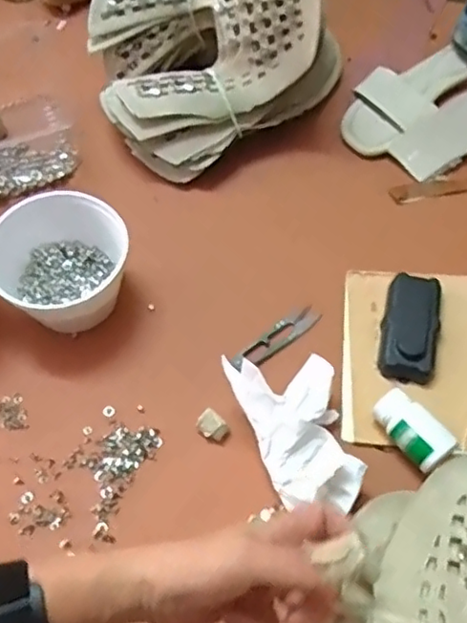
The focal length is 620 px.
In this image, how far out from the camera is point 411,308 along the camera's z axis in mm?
593

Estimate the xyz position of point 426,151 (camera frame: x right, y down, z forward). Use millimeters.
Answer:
(216, -179, 705)

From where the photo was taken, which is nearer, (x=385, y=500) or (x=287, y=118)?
(x=385, y=500)

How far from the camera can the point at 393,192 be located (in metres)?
0.691

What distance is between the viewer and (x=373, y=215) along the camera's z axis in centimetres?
67.8

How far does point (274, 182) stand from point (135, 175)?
15.6 cm

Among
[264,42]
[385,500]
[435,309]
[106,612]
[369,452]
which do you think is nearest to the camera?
[106,612]

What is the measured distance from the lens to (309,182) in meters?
0.698

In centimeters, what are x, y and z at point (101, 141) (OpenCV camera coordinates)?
(-14.9, -19.2, 70.5)

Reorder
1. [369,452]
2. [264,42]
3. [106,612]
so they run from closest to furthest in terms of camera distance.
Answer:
[106,612] < [369,452] < [264,42]

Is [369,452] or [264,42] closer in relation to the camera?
[369,452]

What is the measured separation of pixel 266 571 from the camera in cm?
32.9

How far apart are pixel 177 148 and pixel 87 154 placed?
0.346 ft

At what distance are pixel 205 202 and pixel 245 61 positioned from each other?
153mm

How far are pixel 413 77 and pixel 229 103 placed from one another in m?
0.250

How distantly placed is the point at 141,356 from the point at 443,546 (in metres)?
0.316

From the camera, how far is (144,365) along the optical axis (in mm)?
581

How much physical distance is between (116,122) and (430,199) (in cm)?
35.9

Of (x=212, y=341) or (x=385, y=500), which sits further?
(x=212, y=341)

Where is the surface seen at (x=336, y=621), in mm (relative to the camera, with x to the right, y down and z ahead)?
(59, 176, 349)

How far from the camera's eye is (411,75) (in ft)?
2.519

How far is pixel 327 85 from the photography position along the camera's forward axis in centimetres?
75.4

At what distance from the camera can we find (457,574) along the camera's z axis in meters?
0.367
